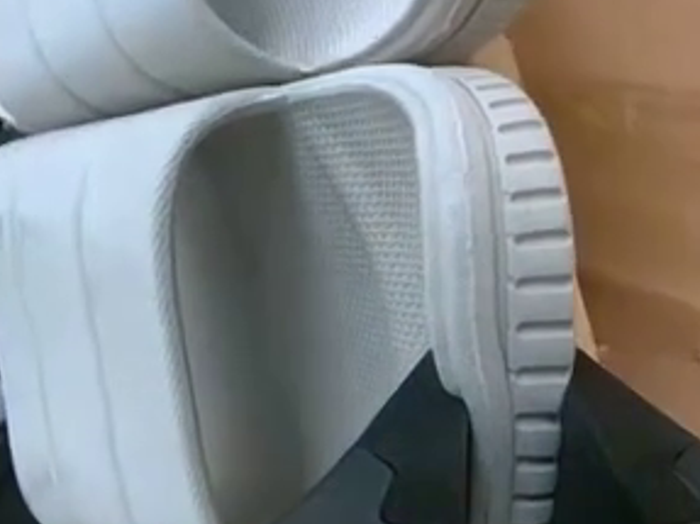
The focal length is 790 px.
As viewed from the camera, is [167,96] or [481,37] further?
[167,96]

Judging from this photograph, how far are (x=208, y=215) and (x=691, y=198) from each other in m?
0.100

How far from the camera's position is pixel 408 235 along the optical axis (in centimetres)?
11.8

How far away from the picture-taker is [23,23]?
6.18 inches

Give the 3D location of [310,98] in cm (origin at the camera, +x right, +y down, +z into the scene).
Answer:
(-0.6, -2.5, 12.1)

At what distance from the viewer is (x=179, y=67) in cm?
13.2

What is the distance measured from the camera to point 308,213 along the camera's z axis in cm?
12.7

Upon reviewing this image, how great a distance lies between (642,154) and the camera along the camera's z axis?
0.170 meters

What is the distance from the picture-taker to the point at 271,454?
13.5 centimetres

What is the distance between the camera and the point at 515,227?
92 mm

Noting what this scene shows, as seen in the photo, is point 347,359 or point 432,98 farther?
point 347,359

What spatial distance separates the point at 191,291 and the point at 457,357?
5.4 centimetres

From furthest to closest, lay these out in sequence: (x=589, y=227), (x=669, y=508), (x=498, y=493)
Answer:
(x=589, y=227), (x=498, y=493), (x=669, y=508)

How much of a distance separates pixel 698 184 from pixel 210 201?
0.329ft

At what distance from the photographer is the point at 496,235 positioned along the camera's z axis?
0.092m

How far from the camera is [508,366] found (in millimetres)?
89

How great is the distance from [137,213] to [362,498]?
73mm

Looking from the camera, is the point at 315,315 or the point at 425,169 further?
the point at 315,315

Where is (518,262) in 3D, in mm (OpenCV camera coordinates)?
(20, 0, 91)

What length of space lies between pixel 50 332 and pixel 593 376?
0.099 meters

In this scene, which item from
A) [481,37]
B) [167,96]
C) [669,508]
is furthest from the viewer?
[167,96]

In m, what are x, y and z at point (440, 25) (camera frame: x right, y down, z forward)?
(0.013, -0.035, 0.115)
